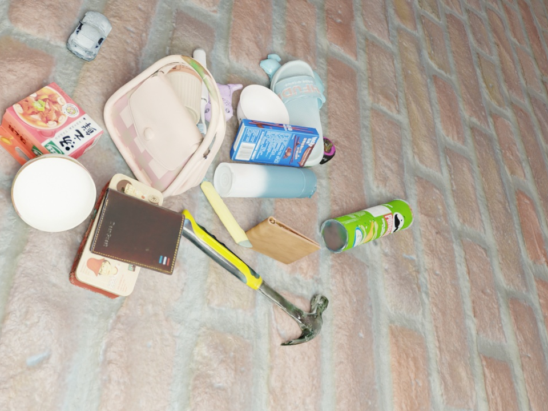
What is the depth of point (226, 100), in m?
1.02
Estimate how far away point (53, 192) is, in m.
0.73
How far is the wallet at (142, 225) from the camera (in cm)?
74.5
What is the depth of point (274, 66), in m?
1.18
